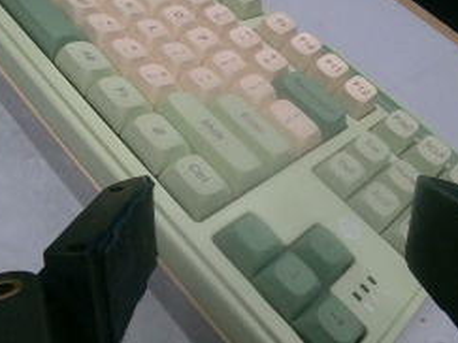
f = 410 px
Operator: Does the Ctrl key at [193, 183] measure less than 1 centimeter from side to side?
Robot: No.
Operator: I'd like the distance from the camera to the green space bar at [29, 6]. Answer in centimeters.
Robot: The depth is 17.3 centimeters.
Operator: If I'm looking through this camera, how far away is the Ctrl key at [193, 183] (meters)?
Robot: Estimated at 0.143 meters.
